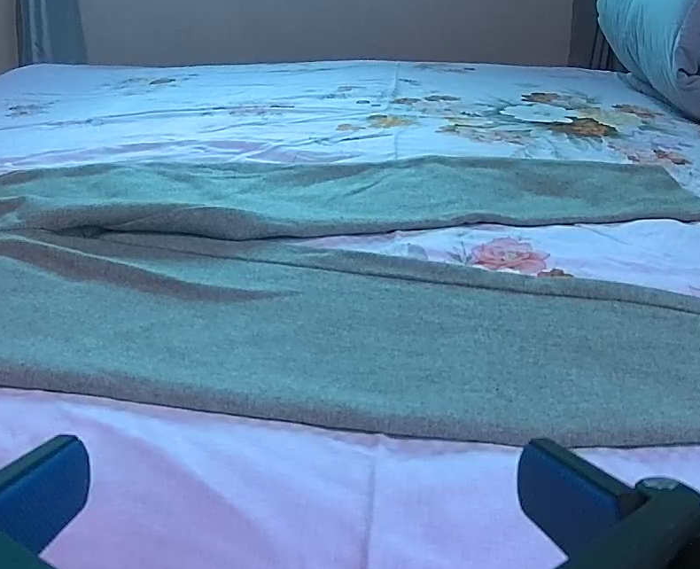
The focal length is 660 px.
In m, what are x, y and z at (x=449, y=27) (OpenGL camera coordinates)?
(0.301, 0.760, -1.840)

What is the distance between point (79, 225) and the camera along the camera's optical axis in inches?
20.08

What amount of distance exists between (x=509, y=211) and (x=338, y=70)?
830mm

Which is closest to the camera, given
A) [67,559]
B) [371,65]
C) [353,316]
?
[67,559]

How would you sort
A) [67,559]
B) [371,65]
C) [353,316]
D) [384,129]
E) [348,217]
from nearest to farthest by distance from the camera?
1. [67,559]
2. [353,316]
3. [348,217]
4. [384,129]
5. [371,65]

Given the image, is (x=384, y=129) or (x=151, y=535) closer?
(x=151, y=535)

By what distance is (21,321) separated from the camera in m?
0.39

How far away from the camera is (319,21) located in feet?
6.03

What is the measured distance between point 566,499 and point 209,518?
0.627 ft

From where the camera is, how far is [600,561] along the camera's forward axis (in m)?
0.07

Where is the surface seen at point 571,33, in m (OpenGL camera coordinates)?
(0.685, 0.768, -1.842)

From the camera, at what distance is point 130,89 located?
1.24 meters

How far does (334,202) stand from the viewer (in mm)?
600

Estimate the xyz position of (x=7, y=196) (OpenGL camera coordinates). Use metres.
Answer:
(-0.347, 0.091, -0.602)

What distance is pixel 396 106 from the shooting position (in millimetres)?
976

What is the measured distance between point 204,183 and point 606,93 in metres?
0.87

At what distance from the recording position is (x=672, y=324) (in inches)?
15.88

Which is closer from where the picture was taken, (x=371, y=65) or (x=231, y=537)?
(x=231, y=537)

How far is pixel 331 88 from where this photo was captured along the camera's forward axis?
1124 mm

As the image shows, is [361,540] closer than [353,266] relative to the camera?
Yes

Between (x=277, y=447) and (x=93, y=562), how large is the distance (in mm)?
103

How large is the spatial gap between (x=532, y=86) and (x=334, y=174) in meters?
0.71

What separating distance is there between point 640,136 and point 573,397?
0.66m
